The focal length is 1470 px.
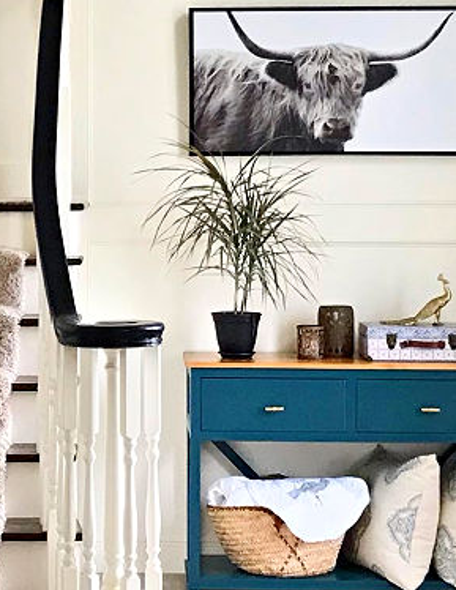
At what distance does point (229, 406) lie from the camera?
5.04 meters

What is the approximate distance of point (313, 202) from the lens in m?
5.38

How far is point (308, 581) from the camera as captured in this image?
5.04 meters

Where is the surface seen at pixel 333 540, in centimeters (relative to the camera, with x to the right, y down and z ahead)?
(35, 81, 500)

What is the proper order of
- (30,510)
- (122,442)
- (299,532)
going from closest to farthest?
(122,442) < (30,510) < (299,532)

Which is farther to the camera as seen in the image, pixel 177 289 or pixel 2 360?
pixel 177 289

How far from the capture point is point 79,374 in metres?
3.31

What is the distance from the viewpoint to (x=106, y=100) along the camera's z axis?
17.5 feet

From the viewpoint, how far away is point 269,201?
522 cm

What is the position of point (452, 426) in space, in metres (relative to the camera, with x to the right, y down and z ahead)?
(0.75, 0.44, 5.07)

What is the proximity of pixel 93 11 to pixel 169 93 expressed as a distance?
411 mm

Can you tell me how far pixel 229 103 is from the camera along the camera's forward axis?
5309mm

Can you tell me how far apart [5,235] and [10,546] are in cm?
119

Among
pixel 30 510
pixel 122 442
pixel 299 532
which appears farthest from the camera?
pixel 299 532

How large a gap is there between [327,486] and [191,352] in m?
0.71

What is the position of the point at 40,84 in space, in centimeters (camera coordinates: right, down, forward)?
(-55, -62, 424)

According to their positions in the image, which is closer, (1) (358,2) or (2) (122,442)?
(2) (122,442)

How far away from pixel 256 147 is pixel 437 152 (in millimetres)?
655

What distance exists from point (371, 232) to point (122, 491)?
7.59ft

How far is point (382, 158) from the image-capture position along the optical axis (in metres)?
5.38

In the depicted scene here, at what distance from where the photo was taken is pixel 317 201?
5385 mm

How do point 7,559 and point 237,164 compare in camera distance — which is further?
point 237,164

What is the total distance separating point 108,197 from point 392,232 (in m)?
1.04
